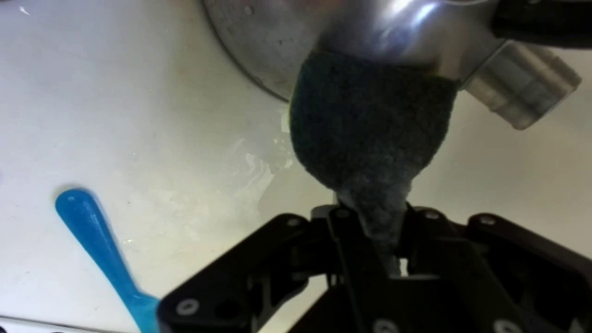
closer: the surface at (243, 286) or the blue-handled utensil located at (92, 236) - The surface at (243, 286).
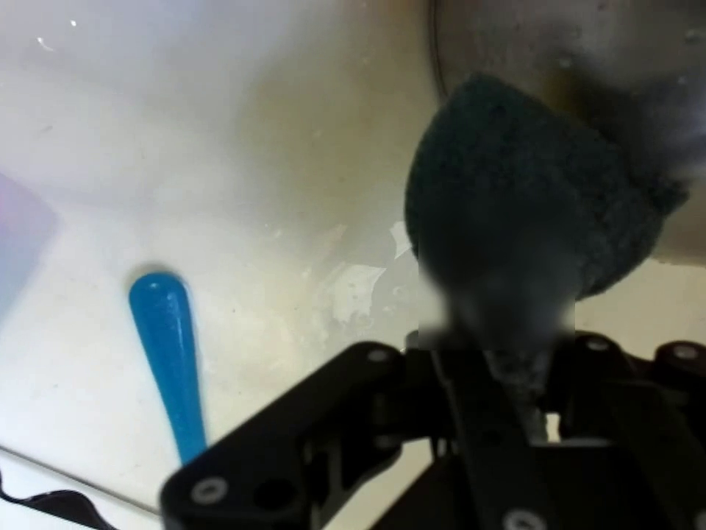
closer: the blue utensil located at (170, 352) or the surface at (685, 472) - The surface at (685, 472).
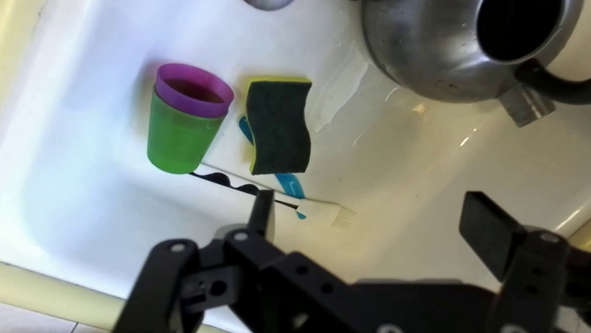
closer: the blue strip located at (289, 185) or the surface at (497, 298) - The surface at (497, 298).
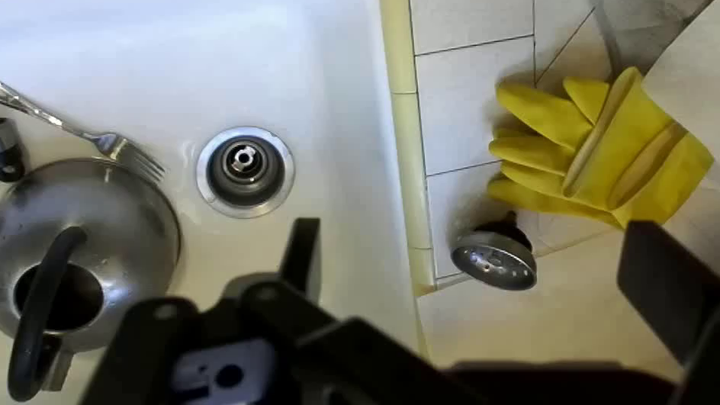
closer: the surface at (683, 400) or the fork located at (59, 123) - The surface at (683, 400).
